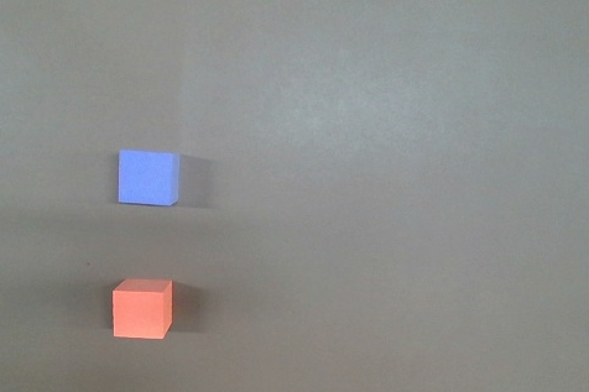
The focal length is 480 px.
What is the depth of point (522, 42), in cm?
57.0
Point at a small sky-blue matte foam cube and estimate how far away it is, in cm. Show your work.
Pixel: (146, 173)
Edges: (119, 177), (178, 177)
Apparent span = 178 − 119 = 59 px
Physical span ≈ 6.7 cm
Distance from the camera = focal length × physical span ÷ apparent span = 480 × 6.7 ÷ 59 = 54.5 cm
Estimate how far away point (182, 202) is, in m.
0.612
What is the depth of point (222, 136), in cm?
59.4
